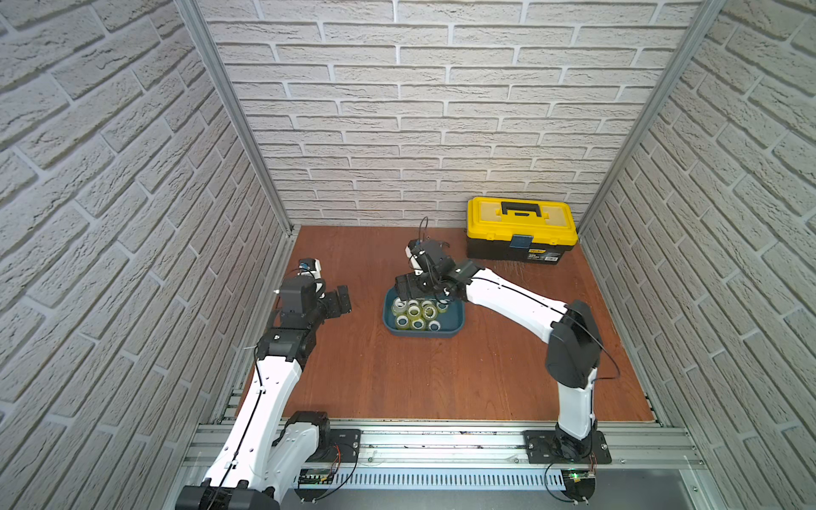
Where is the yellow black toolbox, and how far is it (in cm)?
(539, 231), 100.4 cm
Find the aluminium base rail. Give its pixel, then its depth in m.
(471, 449), 0.769 m
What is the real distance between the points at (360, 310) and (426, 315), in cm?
21.6
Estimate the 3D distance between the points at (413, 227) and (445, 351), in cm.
53.5
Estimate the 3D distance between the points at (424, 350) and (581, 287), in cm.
59.1
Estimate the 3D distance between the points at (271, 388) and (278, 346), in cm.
7.1
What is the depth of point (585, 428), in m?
0.62
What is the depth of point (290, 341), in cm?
52.9
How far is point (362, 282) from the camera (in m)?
1.07
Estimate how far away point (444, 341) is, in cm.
93.9
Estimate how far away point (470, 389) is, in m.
0.85
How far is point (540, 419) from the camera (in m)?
0.80
